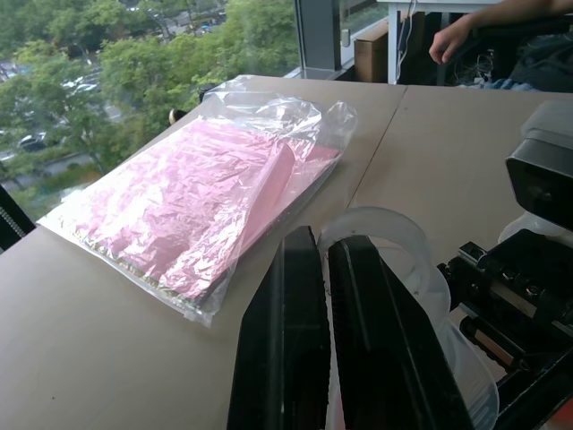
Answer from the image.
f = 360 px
line length the spot at <539, 115> to the spot at <482, 270> (cm):
7
larger camera distance the spot at <152, 285> or the spot at <354, 164>:
spot at <354, 164>
the spot at <539, 115> depth from viewpoint (cm):
13
3D distance between the spot at <349, 305> and the spot at <152, 285> (cm):
33
distance from camera to the spot at <349, 305> (cm):
7
depth at the spot at <482, 270> (cm):
15
d(the spot at <452, 52>, the spot at <354, 164>) (cm):
51
